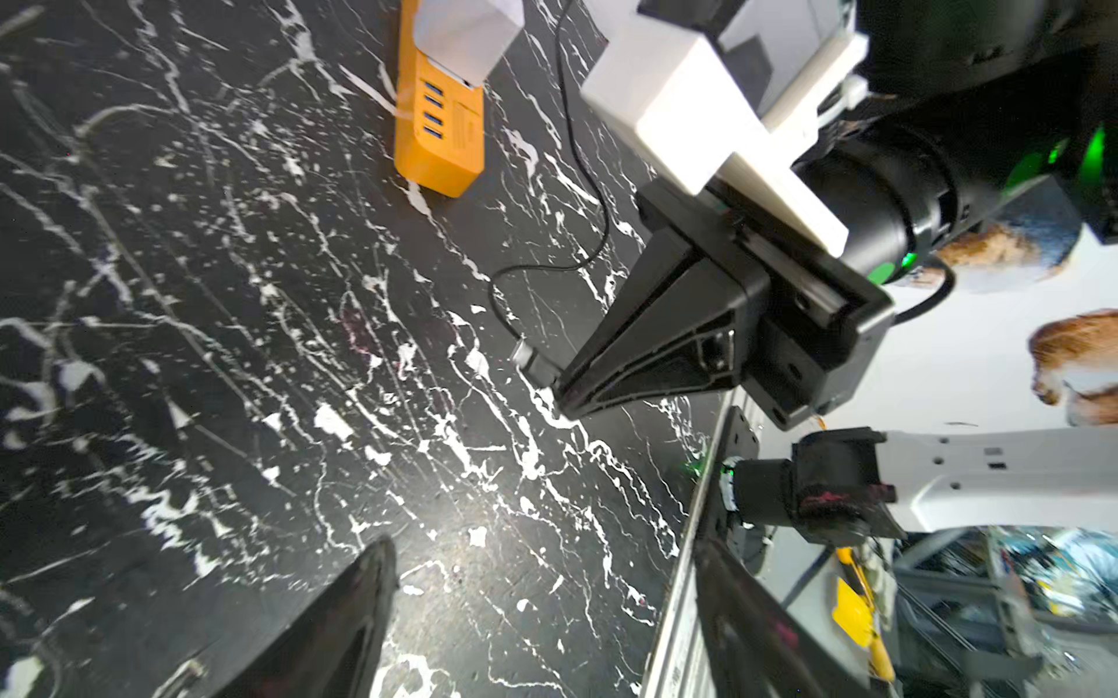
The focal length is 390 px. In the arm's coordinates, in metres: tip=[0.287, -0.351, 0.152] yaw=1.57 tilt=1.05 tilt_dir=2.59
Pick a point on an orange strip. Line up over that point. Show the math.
Orange strip: at (438, 138)
Where the gripper would land: (356, 530)
Error right in the image ≈ 0.003 m
Error up in the image ≈ 0.208 m
Image right, in the arm's axes = (cos(yaw), sin(yaw)) = (cos(1.57), sin(1.57)) = (0.001, 1.000)
Image up, in the arm's axes = (-sin(yaw), cos(yaw)) = (-1.000, 0.001)
Move = error right * image right + error up * image up = 0.003 * (0.001, 1.000) + 0.208 * (-1.000, 0.001) = (-0.208, 0.003) m
Target = tip + move = (0.287, -0.351) + (-0.208, 0.003) = (0.079, -0.348) m
Distance to move = sqrt((-0.208)^2 + 0.003^2) = 0.208 m
Lined up to begin with (within 0.02 m)? 0.208 >= 0.02, so no
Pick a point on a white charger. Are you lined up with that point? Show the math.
White charger: at (469, 36)
Where the gripper would land: (356, 530)
Error right in the image ≈ 0.003 m
Error up in the image ≈ 0.261 m
Image right, in the arm's axes = (cos(yaw), sin(yaw)) = (cos(1.57), sin(1.57)) = (0.001, 1.000)
Image up, in the arm's axes = (-sin(yaw), cos(yaw)) = (-1.000, 0.001)
Move = error right * image right + error up * image up = 0.003 * (0.001, 1.000) + 0.261 * (-1.000, 0.001) = (-0.261, 0.003) m
Target = tip + move = (0.287, -0.351) + (-0.261, 0.003) = (0.026, -0.348) m
Distance to move = sqrt((-0.261)^2 + 0.003^2) = 0.261 m
Lined up (within 0.02 m)? 0.261 >= 0.02, so no
